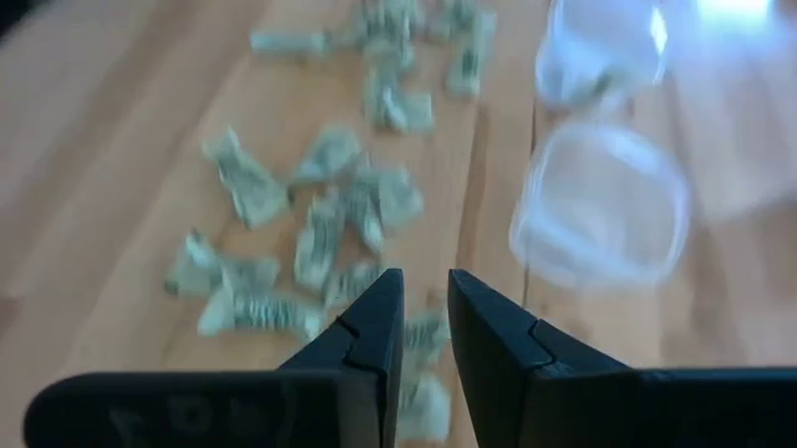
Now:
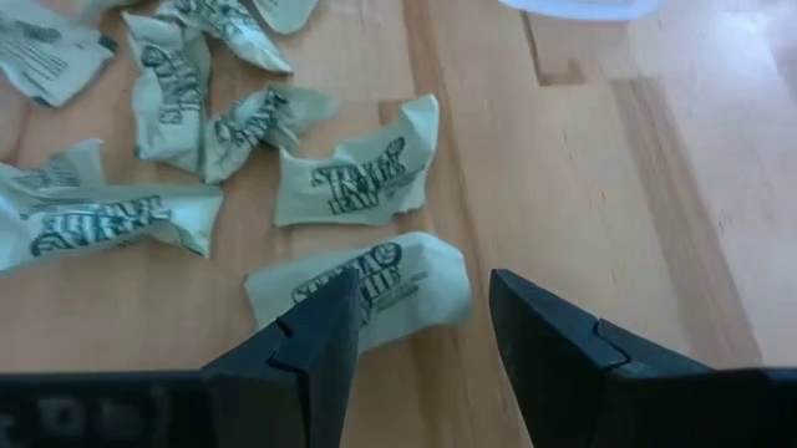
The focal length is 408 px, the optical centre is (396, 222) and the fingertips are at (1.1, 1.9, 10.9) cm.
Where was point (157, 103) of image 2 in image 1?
[311, 249]
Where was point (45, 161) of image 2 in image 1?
[242, 261]
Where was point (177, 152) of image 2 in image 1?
[314, 282]
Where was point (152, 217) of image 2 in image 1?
[295, 320]
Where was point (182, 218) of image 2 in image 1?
[309, 327]
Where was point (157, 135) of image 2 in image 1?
[306, 268]
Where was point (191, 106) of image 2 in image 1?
[327, 255]
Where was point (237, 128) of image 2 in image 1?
[351, 283]
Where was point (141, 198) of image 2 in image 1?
[290, 303]
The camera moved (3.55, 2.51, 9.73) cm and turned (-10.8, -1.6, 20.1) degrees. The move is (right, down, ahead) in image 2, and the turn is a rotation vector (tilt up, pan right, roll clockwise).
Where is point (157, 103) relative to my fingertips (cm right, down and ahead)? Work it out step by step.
In image 1: (311, 249)
Lens distortion: small
Corrected for the turn = (311, 249) rotated by (10.8, 1.6, -20.1) degrees = (324, 199)
Shift in x = 324 − 157 = 167 px
Pixels from centre = 324 − 396 = -72 px
Depth = (focal length × move right − pixels from centre × move ahead) / shift = (408 × 3.55 − (-72) × 9.73) / 167 = (1448.4 − (-700.56)) / 167 = 2148.96 / 167 = 12.9 cm
Right of the camera = (x − centre x) × depth / focal length = (157 − 396) × 12.9 / 408 = -7.6 cm
Down from the camera = (y − centre y) × depth / focal length = (103 − 222) × 12.9 / 408 = -3.8 cm
Offset = (right, down, depth) − fingertips = (-7.6, -3.8, 12.9) − (1.1, 1.9, 10.9) = (-8.7, -5.7, 2.0) cm
Between the fingers? no
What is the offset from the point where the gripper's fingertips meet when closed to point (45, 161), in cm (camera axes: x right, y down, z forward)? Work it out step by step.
In image 1: (242, 261)
Lens distortion: small
Corrected for the turn = (242, 261) rotated by (10.8, 1.6, -20.1) degrees = (265, 233)
Shift in x = 265 − 45 = 220 px
Pixels from centre = 265 − 396 = -131 px
Depth = (focal length × move right − pixels from centre × move ahead) / shift = (408 × 3.55 − (-131) × 9.73) / 220 = (1448.4 − (-1274.63)) / 220 = 2723.03 / 220 = 12.4 cm
Right of the camera = (x − centre x) × depth / focal length = (45 − 396) × 12.4 / 408 = -10.7 cm
Down from the camera = (y − centre y) × depth / focal length = (161 − 222) × 12.4 / 408 = -1.9 cm
Offset = (right, down, depth) − fingertips = (-10.7, -1.9, 12.4) − (1.1, 1.9, 10.9) = (-11.8, -3.8, 1.5) cm
Between the fingers? no
